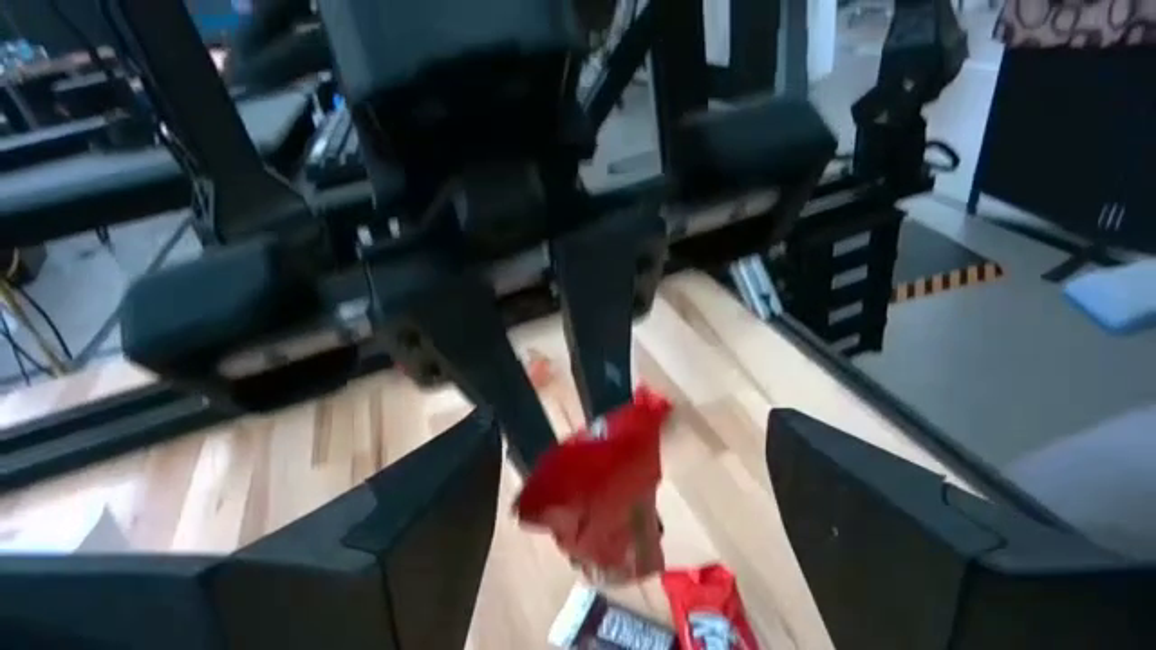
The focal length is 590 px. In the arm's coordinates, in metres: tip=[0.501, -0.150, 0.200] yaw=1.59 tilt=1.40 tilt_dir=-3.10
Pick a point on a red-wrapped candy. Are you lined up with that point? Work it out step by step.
Red-wrapped candy: at (708, 612)
Where the gripper would land if lowered straight down: (642, 468)
Offset right in the image ~ 0.020 m
Offset up in the image ~ 0.080 m, after correcting for the viewing angle (in raw pixels, the point is below the landing spot)
Image right, in the arm's axes = (cos(yaw), sin(yaw)) = (cos(1.59), sin(1.59)) = (-0.019, 1.000)
Image up, in the arm's axes = (-sin(yaw), cos(yaw)) = (-1.000, -0.019)
Move = offset right * image right + offset up * image up = 0.020 * (-0.019, 1.000) + 0.080 * (-1.000, -0.019) = (-0.080, 0.018) m
Goal = tip + move = (0.501, -0.150) + (-0.080, 0.018) = (0.421, -0.132) m
Distance to move = sqrt((-0.080)**2 + 0.018**2) = 0.082 m
Lined up (within 0.02 m)? 0.082 >= 0.02, so no
